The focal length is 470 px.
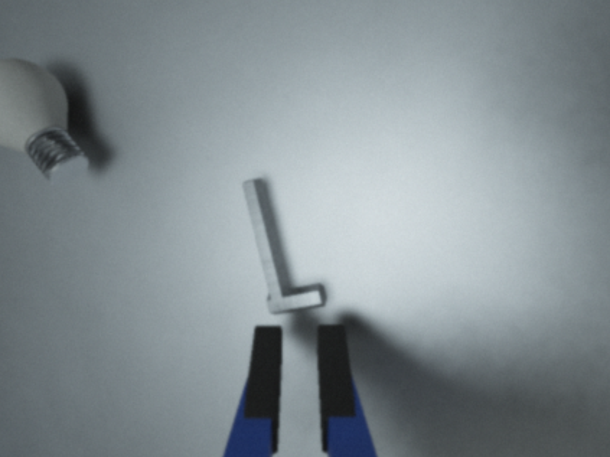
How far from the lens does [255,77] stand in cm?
14.2

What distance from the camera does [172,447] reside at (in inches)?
6.68

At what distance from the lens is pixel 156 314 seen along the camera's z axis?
16.5 centimetres

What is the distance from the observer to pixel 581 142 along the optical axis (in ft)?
0.38

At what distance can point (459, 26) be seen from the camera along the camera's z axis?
12.1 cm

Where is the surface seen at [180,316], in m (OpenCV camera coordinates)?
(-0.042, 0.029, 0.162)

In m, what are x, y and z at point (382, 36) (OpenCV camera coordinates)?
(0.022, -0.054, 0.128)

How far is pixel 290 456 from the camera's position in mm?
154

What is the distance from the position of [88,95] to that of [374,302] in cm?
12.2

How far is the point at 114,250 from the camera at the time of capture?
0.552ft

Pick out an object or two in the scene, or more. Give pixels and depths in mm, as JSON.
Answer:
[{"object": "hex key", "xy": [273, 258], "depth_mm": 141}, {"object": "bulb", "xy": [25, 116], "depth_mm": 145}]

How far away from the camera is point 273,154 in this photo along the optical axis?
0.470 ft
